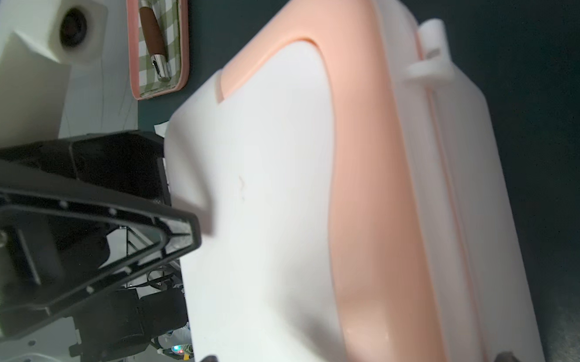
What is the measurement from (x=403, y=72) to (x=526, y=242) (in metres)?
0.166

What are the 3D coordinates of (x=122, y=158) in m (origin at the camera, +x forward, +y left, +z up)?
(0.202, 0.097, 0.011)

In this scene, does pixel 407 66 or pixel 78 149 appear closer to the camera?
pixel 407 66

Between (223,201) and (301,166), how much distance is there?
0.061 m

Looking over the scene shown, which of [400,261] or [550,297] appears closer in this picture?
[400,261]

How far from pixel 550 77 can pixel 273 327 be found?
0.708 feet

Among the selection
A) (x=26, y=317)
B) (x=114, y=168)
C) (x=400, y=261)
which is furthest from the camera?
(x=114, y=168)

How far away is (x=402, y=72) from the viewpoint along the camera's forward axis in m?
0.085

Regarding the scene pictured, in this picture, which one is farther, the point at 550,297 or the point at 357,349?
the point at 550,297

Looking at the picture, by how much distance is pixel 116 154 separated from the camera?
19.9 cm

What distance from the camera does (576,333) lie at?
5.83 inches

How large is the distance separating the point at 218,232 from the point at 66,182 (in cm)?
6.1

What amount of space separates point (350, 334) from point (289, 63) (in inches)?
3.52

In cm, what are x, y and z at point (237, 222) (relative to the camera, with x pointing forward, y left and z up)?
(14.7, 2.3, -1.9)

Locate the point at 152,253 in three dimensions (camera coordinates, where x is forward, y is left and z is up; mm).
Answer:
(150, 62, -32)

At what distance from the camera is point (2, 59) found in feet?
0.539

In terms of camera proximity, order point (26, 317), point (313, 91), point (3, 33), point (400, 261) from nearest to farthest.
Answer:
point (400, 261) → point (313, 91) → point (26, 317) → point (3, 33)

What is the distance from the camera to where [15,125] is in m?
0.174

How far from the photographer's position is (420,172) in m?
0.082

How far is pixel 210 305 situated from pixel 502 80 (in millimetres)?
234

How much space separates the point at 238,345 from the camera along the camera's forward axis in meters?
0.158

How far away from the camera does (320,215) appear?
103 mm

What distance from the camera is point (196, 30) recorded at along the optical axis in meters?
0.507
